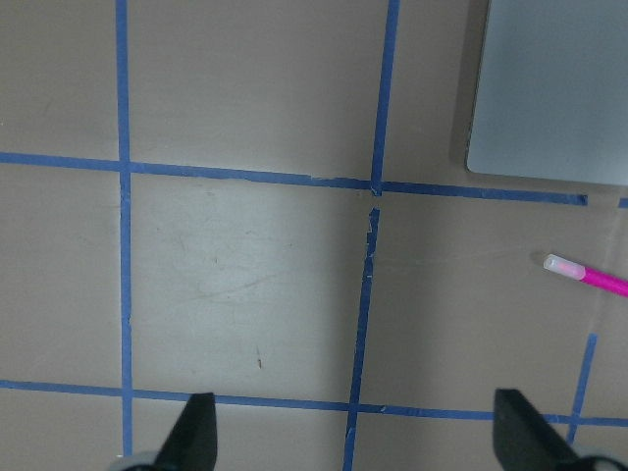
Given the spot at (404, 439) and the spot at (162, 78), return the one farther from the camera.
spot at (404, 439)
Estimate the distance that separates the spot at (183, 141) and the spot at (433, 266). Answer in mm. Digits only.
271
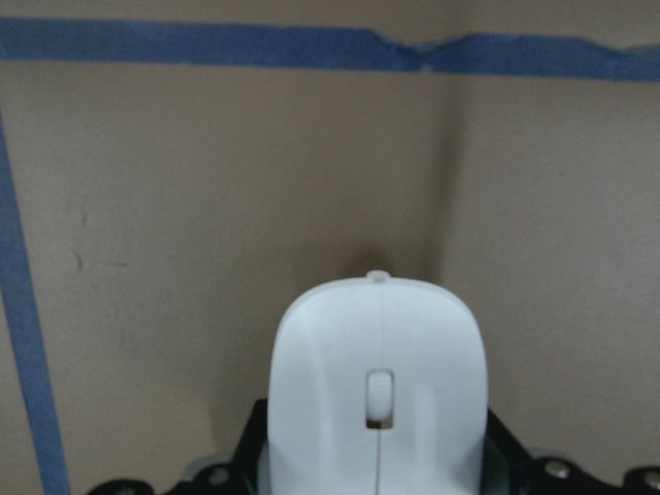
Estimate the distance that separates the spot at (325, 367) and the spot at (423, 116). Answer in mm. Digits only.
71
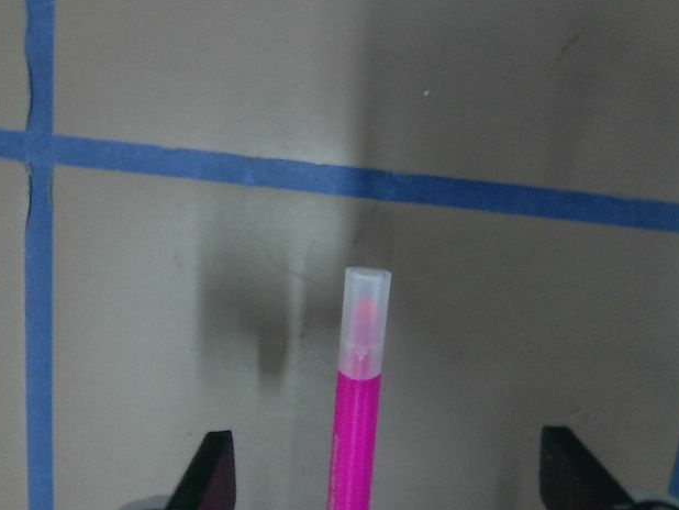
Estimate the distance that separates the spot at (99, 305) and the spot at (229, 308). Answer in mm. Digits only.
46
